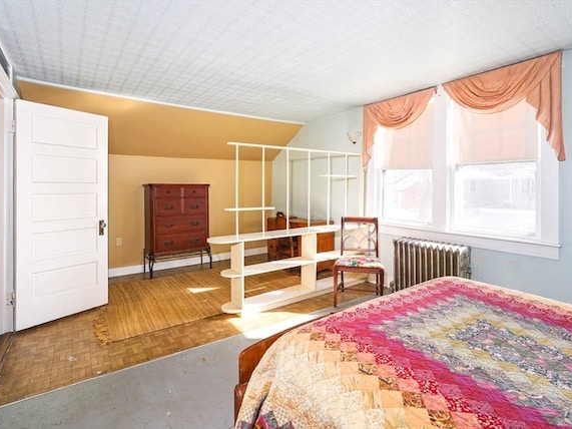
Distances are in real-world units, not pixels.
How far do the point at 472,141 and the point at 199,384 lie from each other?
10.6 feet

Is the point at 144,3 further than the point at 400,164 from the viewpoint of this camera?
No

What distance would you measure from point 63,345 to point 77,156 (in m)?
1.79

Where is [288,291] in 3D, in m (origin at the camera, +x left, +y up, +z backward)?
(-0.03, -0.90, -3.86)

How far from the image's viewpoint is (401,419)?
2.86 ft

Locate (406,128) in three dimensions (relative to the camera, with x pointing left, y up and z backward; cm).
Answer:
(-144, 102, -388)

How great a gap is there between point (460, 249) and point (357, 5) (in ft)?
7.91

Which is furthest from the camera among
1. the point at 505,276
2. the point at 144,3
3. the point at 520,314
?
the point at 505,276

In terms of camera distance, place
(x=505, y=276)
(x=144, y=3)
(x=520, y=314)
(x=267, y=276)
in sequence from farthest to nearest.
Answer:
(x=267, y=276)
(x=505, y=276)
(x=144, y=3)
(x=520, y=314)

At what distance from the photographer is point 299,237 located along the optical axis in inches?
188

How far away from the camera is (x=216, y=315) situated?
3.35 meters

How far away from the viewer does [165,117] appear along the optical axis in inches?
175

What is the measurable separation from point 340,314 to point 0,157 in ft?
10.3

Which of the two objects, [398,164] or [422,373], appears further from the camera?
[398,164]

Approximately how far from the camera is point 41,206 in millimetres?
3106

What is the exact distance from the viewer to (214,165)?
19.1 ft

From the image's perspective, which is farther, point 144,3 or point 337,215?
point 337,215

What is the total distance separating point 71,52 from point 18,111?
0.75m

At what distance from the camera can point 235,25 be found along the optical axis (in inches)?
88.2

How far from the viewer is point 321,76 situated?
3.24 m

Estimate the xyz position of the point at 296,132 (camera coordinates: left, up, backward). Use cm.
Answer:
(-18, 142, -568)

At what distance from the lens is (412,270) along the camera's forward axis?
355 centimetres

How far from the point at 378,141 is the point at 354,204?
90 centimetres
